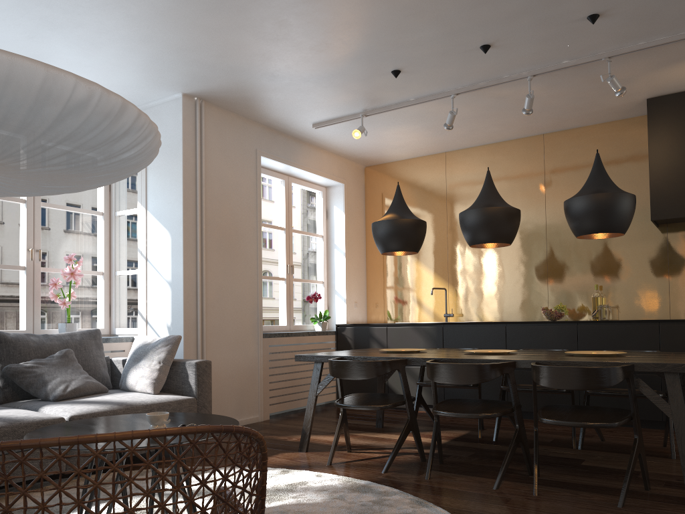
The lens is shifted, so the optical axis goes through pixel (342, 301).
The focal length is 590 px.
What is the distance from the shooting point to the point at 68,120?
71.2 inches

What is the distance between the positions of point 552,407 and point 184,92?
3.67m

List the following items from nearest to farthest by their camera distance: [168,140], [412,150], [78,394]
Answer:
[78,394], [168,140], [412,150]

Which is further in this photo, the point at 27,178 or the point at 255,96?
the point at 255,96

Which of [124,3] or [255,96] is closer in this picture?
[124,3]

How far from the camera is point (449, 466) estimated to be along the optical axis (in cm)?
368

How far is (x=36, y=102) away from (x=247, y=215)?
3736mm

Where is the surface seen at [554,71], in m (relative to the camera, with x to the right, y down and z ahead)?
(1.59, -1.72, 4.43)

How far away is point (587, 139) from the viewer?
5.78m

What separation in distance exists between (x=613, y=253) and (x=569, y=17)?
2.60 metres

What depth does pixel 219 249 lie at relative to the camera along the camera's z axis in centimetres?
511

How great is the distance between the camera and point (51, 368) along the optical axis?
154 inches

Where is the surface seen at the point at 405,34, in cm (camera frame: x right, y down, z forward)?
(42, -175, 389)

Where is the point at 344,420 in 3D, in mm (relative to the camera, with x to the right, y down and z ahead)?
(16, 810, 4024)

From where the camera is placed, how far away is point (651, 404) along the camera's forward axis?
480cm

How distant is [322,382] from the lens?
4162 millimetres

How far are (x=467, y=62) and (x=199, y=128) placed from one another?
221 centimetres

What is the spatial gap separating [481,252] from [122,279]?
27174mm

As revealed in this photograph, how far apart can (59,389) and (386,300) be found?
158 inches

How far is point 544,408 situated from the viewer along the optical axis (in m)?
3.32

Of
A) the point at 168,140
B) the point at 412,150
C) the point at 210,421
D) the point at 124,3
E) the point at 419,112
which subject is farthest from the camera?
the point at 412,150

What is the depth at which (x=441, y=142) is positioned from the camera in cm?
624

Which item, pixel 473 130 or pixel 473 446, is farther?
pixel 473 130
